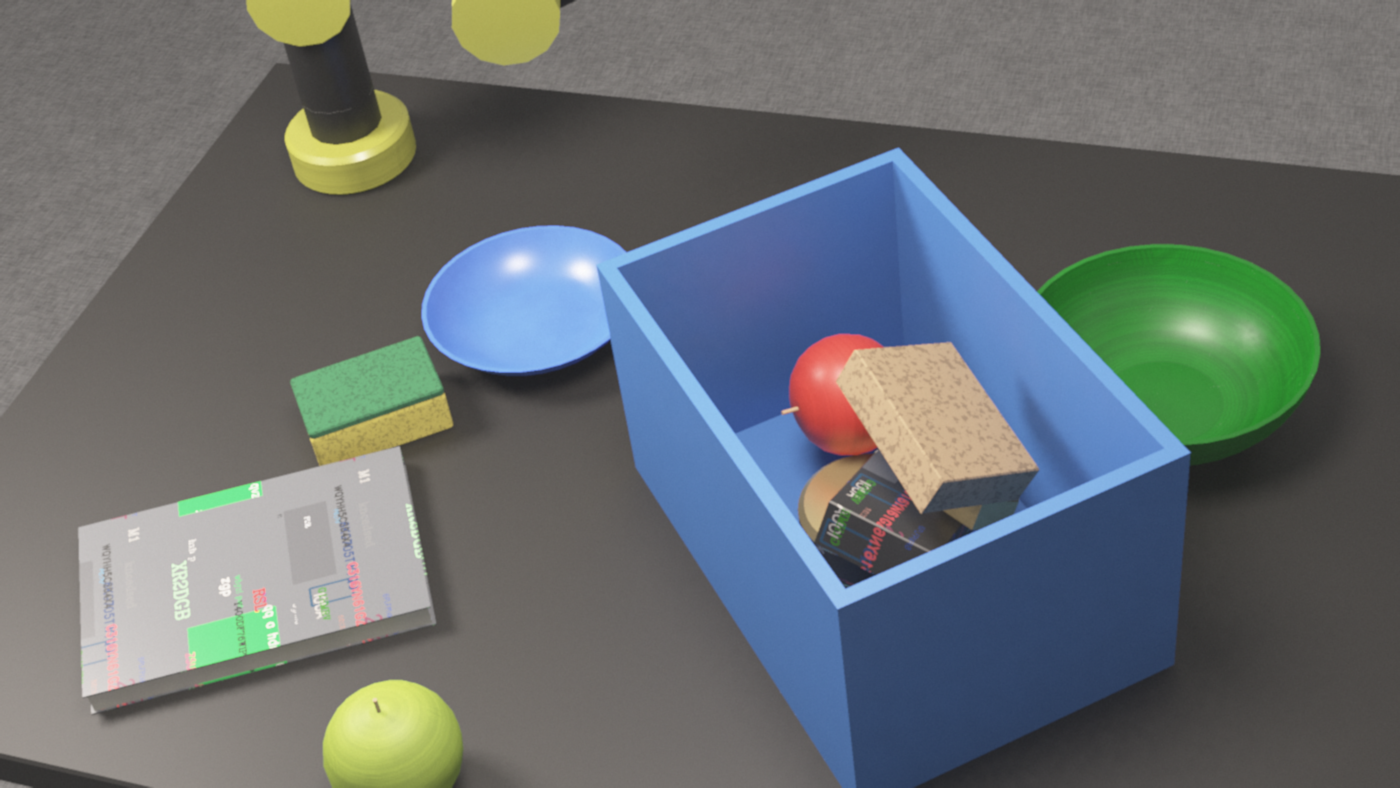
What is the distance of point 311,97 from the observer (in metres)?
1.496

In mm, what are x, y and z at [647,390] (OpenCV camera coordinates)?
(-30, -2, 1173)

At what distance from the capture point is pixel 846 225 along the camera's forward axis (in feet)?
4.029

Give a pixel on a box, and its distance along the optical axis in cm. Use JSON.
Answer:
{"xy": [936, 426], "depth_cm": 109.0}

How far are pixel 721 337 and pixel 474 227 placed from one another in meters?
0.318

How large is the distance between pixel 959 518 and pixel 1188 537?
0.166 metres

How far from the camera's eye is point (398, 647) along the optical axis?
3.953 ft

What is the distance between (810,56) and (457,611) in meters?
2.055

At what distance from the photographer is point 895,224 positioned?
1245 mm

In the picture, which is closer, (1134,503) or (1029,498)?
(1134,503)

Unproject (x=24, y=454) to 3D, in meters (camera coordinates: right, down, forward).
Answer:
(-0.456, 0.041, 1.365)

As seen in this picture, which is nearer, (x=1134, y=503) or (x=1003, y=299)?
(x=1134, y=503)

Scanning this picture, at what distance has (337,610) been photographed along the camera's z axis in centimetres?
120.9

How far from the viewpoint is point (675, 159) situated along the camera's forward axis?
1.519 meters

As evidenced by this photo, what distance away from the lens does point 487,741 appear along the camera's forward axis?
1147 millimetres

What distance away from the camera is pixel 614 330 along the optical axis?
119.5 cm

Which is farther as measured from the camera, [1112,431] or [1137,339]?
[1137,339]

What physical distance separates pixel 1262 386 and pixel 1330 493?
0.087 m
